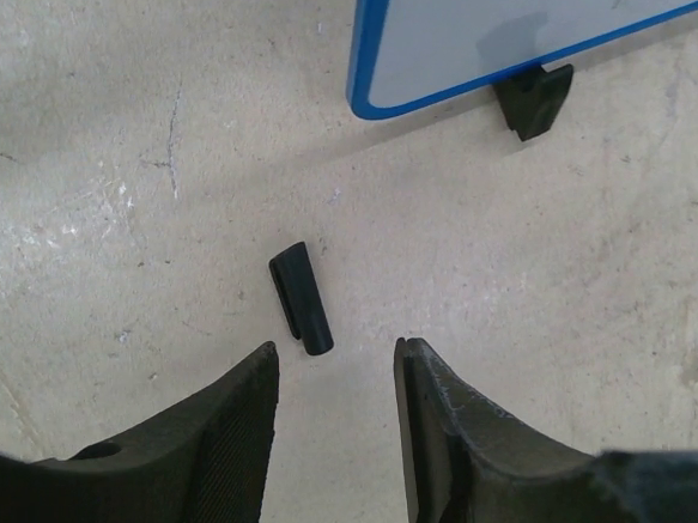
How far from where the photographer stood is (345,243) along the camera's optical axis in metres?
0.195

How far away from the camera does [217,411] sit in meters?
0.093

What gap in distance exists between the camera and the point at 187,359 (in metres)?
0.192

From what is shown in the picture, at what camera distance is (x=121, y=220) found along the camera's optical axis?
0.587 feet

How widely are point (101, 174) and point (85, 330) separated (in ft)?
0.180

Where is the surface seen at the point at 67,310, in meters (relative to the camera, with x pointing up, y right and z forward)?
(-0.017, -0.097, 0.181)

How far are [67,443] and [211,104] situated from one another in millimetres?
132

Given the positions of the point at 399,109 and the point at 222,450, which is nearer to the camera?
the point at 222,450

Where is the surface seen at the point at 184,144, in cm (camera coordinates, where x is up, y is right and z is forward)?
(4.0, -5.6, 17.9)

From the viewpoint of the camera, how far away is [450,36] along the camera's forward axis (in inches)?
5.17

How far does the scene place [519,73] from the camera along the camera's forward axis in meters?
0.177

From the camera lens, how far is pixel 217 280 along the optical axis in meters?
0.189

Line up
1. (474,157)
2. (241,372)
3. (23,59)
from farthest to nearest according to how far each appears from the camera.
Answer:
(474,157)
(23,59)
(241,372)

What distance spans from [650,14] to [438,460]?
17.3 cm

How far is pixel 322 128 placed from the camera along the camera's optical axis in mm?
186

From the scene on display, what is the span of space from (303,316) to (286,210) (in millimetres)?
39

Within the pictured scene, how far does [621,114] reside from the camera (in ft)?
0.683

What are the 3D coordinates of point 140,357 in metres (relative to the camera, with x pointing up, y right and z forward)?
(-0.034, -0.075, 0.188)

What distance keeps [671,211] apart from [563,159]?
60mm

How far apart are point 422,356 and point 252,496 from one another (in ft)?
0.177

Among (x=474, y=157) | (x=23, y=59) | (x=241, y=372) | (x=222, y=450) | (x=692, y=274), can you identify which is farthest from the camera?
(x=692, y=274)

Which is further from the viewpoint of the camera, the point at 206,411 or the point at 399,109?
the point at 399,109

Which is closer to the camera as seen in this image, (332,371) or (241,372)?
(241,372)
